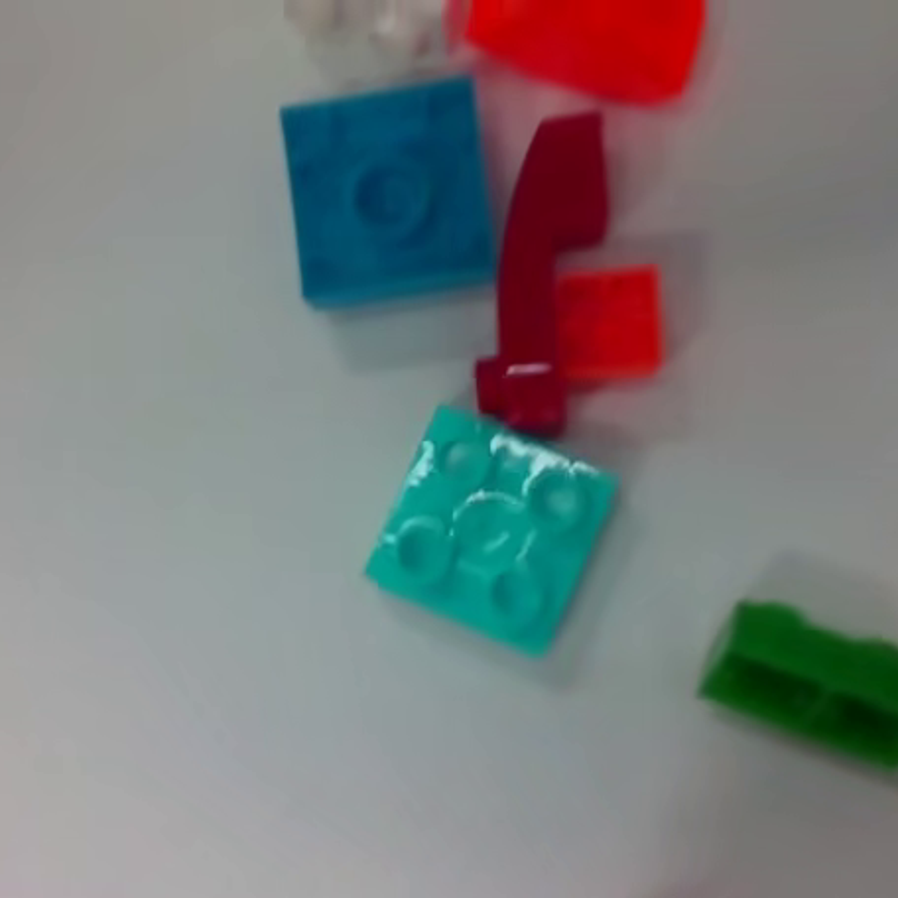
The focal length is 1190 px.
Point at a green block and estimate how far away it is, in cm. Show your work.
Pixel: (843, 694)
Opposite edges: (806, 739), (846, 636)
Apparent size = sqrt((846 - 806)^2 + (739 - 636)^2) = 110 px
Actual size ≈ 1.7 cm
Depth = focal length * actual size / apparent size = 1190 * 1.7 / 110 = 18.4 cm
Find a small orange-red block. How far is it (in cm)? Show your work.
Pixel: (607, 310)
Opposite edges: (605, 272), (614, 380)
Apparent size = sqrt((614 - 605)^2 + (380 - 272)^2) = 108 px
Actual size ≈ 1.7 cm
Depth = focal length * actual size / apparent size = 1190 * 1.7 / 108 = 18.7 cm
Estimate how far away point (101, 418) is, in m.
0.209
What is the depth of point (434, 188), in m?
0.194
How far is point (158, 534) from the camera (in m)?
0.206
